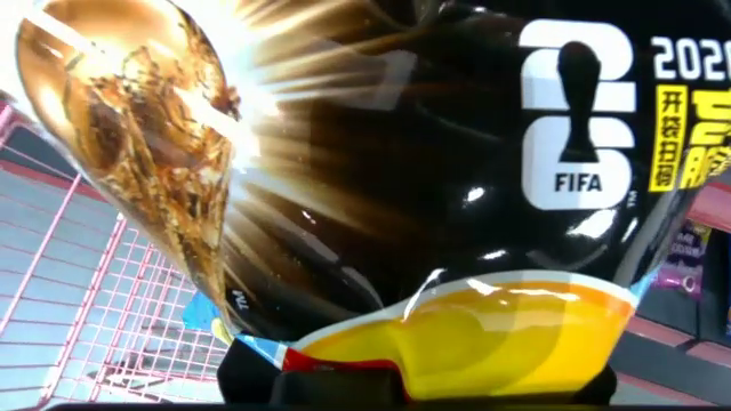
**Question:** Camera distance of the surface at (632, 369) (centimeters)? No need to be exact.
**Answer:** Depth: 97 centimeters.

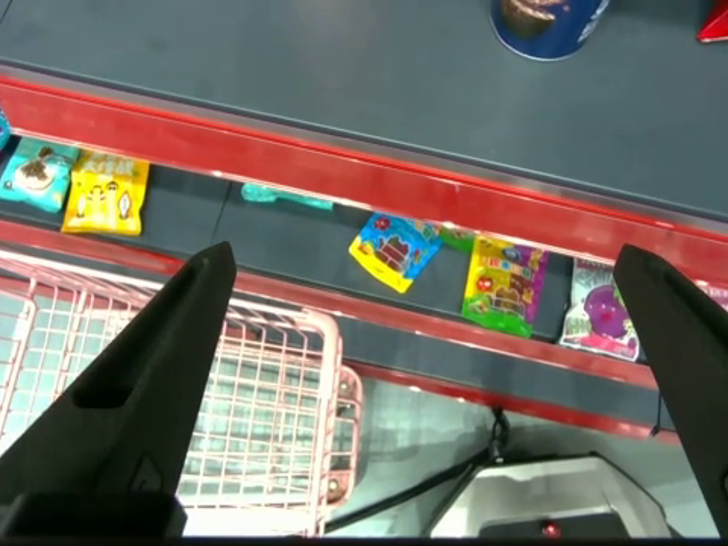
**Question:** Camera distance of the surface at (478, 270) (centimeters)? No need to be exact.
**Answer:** Depth: 68 centimeters.

